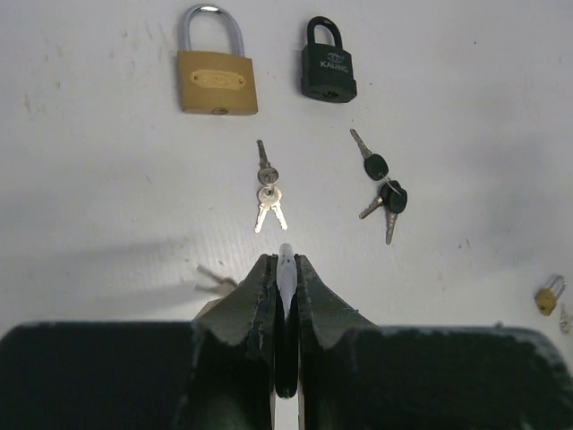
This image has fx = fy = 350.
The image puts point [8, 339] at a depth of 3.3 cm.
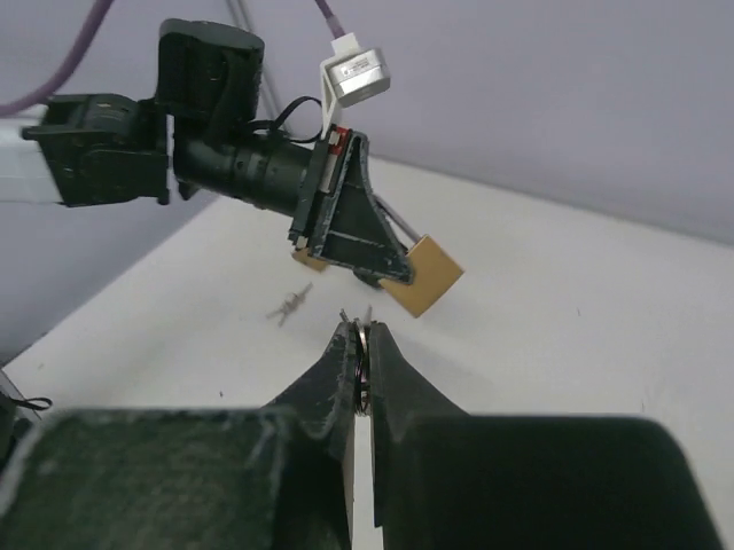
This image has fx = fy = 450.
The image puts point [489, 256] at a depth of 66.4 cm.
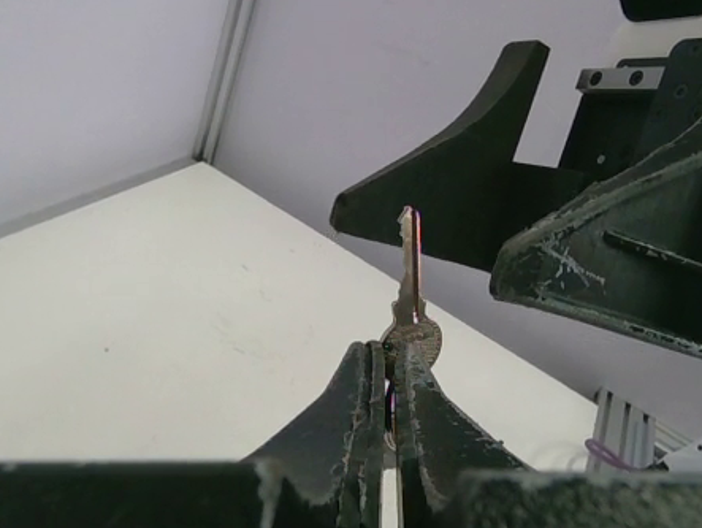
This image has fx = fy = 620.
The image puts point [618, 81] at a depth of 23.8 cm.
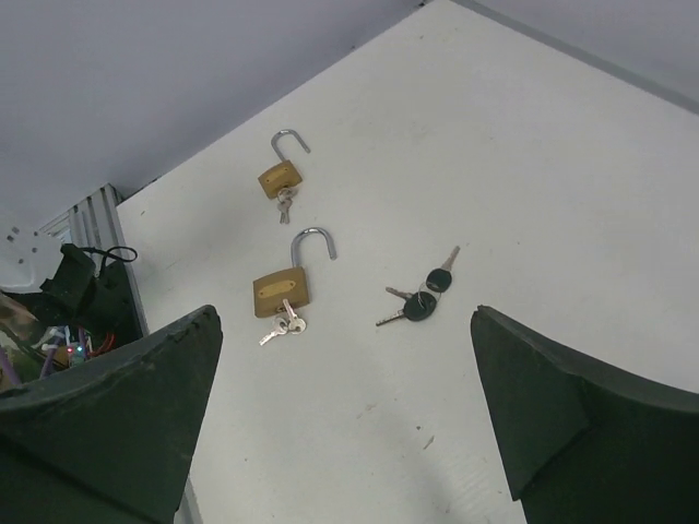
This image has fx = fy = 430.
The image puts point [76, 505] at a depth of 7.4 cm.
